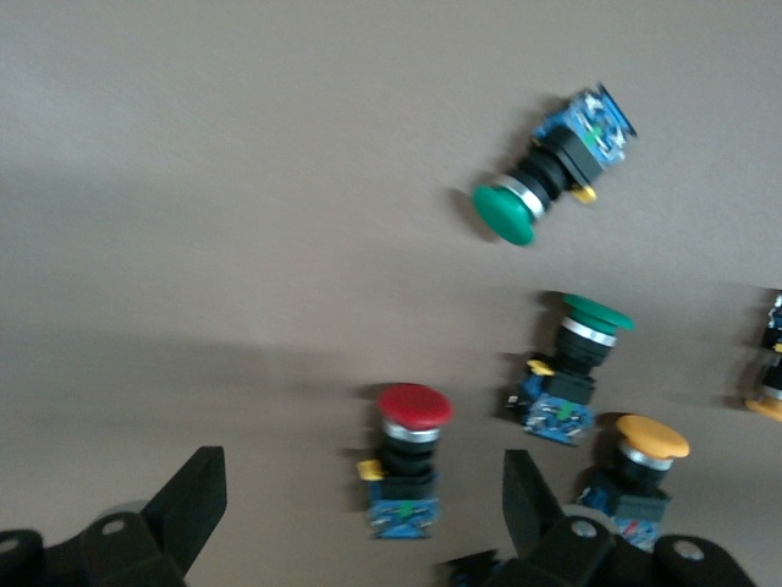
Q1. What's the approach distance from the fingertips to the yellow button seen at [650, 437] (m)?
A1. Around 0.100 meters forward.

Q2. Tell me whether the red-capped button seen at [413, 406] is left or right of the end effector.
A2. Easy: right.

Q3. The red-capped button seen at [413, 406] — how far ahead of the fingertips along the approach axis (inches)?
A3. 3.1 inches along the approach axis.

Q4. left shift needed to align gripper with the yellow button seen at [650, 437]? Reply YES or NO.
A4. NO.

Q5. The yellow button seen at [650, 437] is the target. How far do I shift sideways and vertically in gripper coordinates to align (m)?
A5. The gripper should go 0.155 meters right and 0.025 meters down.

